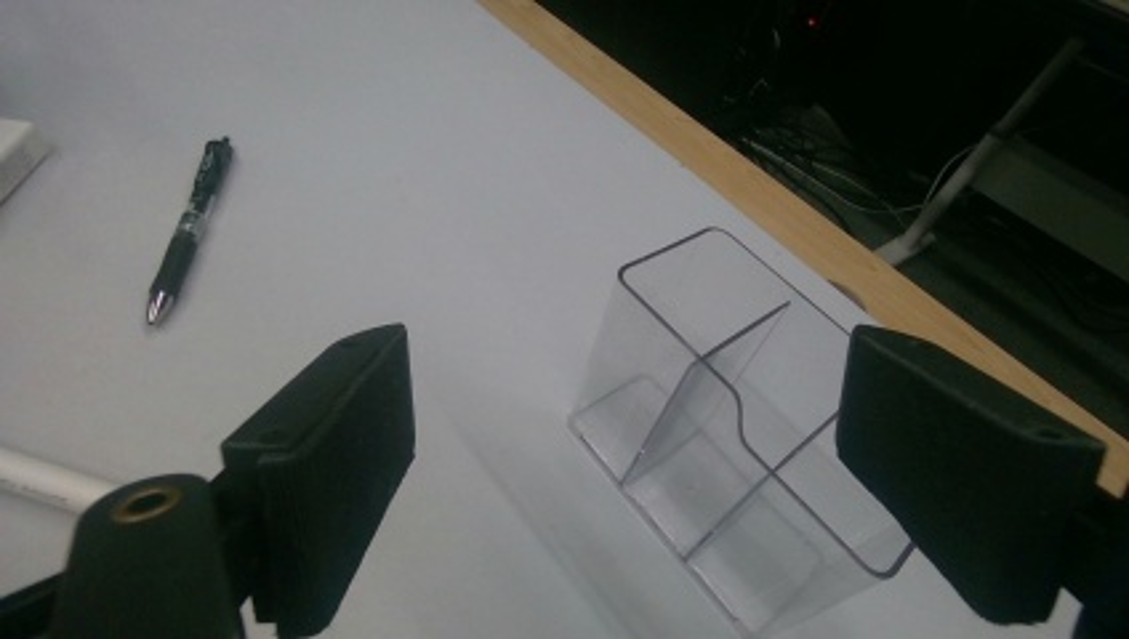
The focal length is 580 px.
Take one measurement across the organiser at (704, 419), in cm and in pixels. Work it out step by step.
Actual size ≈ 12.2 cm
Opposite edges: (617, 276), (877, 579)
Size in the image = √((877 - 617)² + (579 - 276)²) = 399 px
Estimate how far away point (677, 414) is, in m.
0.209
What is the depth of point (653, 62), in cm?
167.7
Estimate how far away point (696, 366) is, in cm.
19.1
